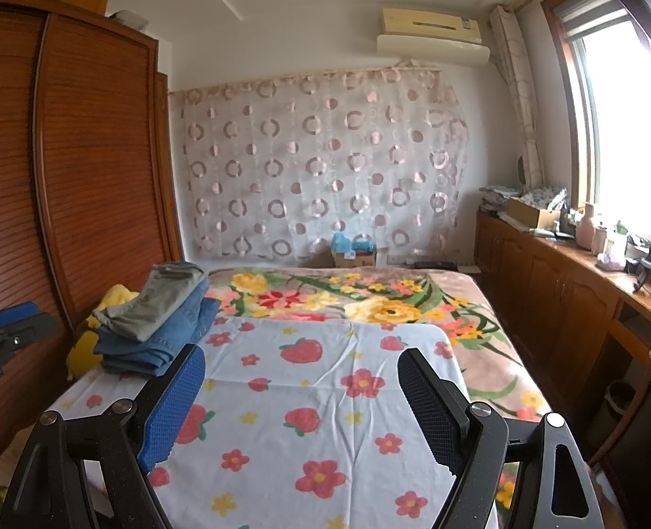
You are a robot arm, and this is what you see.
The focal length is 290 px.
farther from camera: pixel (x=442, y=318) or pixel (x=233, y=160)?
pixel (x=233, y=160)

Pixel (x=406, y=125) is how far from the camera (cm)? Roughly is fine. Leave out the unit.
189

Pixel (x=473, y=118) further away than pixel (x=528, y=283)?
Yes.

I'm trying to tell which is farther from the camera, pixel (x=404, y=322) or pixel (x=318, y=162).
pixel (x=318, y=162)

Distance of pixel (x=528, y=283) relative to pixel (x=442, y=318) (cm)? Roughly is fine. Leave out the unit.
77

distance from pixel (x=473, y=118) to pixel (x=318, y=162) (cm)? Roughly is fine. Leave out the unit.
129

